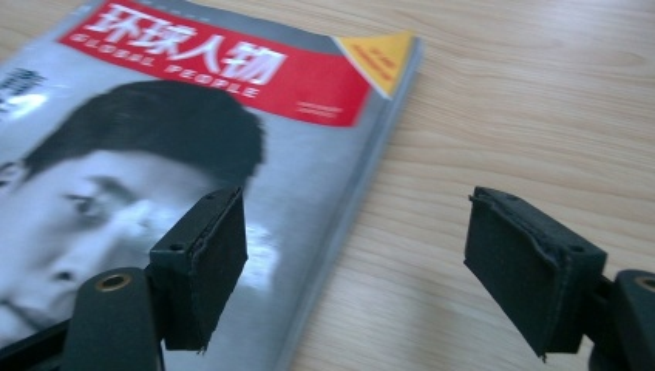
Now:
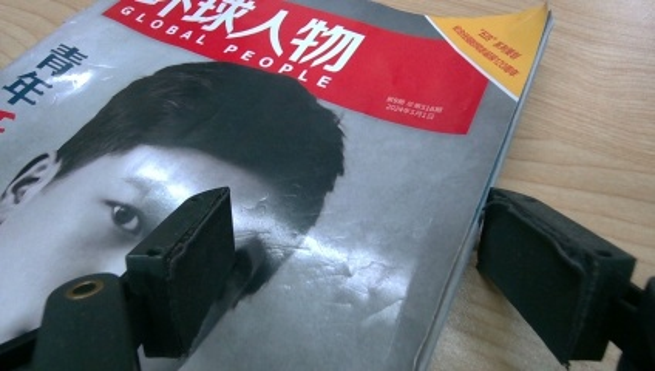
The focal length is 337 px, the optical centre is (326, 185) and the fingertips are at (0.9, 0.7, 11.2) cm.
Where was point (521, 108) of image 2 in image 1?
[398, 106]
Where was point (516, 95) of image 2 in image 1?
[390, 95]
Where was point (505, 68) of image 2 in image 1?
[385, 76]
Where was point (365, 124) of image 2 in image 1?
[281, 124]
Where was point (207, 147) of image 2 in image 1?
[155, 149]
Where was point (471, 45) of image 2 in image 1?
[365, 59]
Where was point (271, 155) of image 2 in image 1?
[208, 153]
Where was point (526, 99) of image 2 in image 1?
[403, 99]
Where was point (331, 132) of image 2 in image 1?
[255, 131]
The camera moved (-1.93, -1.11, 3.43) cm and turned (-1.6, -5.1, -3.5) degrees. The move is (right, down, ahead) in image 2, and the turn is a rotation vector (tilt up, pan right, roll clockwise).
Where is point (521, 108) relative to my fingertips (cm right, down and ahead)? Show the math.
Same point in image 1: (398, 106)
Lens distortion: small
With the camera's turn undone = (398, 106) rotated by (1.6, 5.1, 3.5) degrees = (436, 100)
Disparity in x = 436 − 521 = -85 px
Pixels from centre = 436 − 326 = 110 px
Depth = (focal length × move right − pixels from centre × move ahead) / disparity = (337 × (-1.93) − 110 × 3.43) / (-85) = (-650.41 − 377.3) / (-85) = -1027.71 / (-85) = 12.1 cm
Right of the camera = (x − centre x) × depth / focal length = (521 − 326) × 12.1 / 337 = 7.0 cm
Down from the camera = (y − centre y) × depth / focal length = (108 − 185) × 12.1 / 337 = -2.8 cm
From the fingertips = (right, down, depth) − fingertips = (7.0, -2.8, 12.1) − (0.9, 0.7, 11.2) = (6.1, -3.5, 0.9) cm
Is that point where the fingertips would close? no
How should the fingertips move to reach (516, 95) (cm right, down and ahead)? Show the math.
Same point in image 1: (390, 95)
Lens distortion: small
With the camera's turn undone = (390, 95) rotated by (1.6, 5.1, 3.5) degrees = (428, 88)
Disparity in x = 428 − 516 = -88 px
Pixels from centre = 428 − 326 = 102 px
Depth = (focal length × move right − pixels from centre × move ahead) / disparity = (337 × (-1.93) − 102 × 3.43) / (-88) = (-650.41 − 349.86) / (-88) = -1000.27 / (-88) = 11.4 cm
Right of the camera = (x − centre x) × depth / focal length = (516 − 326) × 11.4 / 337 = 6.4 cm
Down from the camera = (y − centre y) × depth / focal length = (95 − 185) × 11.4 / 337 = -3.0 cm
From the fingertips = (right, down, depth) − fingertips = (6.4, -3.0, 11.4) − (0.9, 0.7, 11.2) = (5.5, -3.7, 0.2) cm
Is that point where the fingertips would close? no
